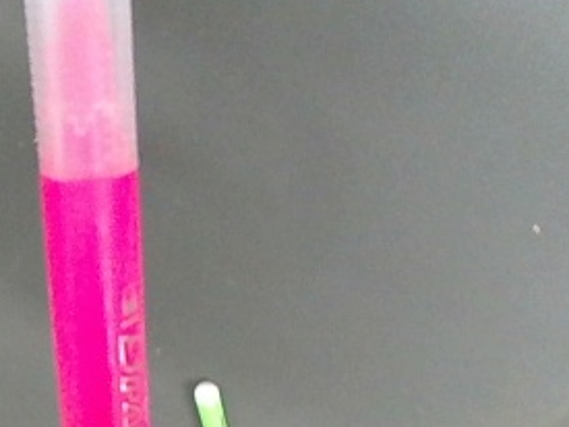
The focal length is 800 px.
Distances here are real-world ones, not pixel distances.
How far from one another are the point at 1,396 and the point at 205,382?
0.427 ft

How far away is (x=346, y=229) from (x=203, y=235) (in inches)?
3.00

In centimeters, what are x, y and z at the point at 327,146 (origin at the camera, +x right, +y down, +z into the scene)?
(2.0, -3.2, 40.9)

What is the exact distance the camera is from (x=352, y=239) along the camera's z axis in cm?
44.4

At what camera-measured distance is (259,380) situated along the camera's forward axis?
19.60 inches

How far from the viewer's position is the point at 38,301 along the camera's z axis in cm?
43.9

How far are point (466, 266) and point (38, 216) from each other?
23.7cm

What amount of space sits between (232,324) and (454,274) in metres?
0.128

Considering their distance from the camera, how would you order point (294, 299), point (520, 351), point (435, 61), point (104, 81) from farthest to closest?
point (520, 351) > point (294, 299) > point (435, 61) > point (104, 81)

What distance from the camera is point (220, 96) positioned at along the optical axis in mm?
385

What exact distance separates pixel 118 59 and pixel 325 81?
27.1cm

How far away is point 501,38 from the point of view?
1.278 ft

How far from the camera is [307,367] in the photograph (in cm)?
49.7

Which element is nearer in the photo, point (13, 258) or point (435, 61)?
point (435, 61)

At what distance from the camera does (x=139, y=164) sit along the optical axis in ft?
1.311

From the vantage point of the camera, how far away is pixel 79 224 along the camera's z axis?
123 millimetres

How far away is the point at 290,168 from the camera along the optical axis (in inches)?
16.24

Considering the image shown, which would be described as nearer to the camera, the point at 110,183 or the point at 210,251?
the point at 110,183

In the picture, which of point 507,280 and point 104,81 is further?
point 507,280

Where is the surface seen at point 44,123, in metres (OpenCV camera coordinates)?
(-0.037, -0.014, 0.122)

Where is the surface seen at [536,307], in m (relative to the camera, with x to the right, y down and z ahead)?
(0.146, 0.057, 0.491)

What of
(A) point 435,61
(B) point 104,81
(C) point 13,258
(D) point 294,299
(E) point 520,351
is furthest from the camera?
(E) point 520,351
